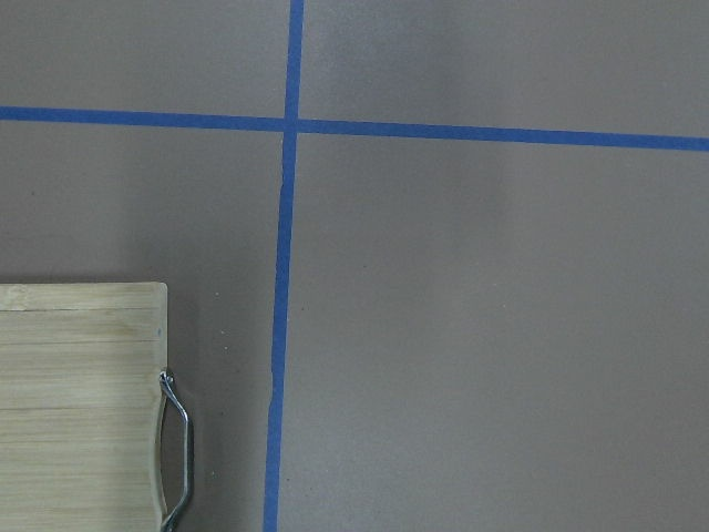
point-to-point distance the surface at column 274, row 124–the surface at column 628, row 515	16.0 inches
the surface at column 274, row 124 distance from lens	15.5 inches
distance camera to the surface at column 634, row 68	16.1 inches
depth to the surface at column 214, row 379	15.0 inches
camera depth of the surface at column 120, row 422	14.3 inches
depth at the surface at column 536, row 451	15.4 inches
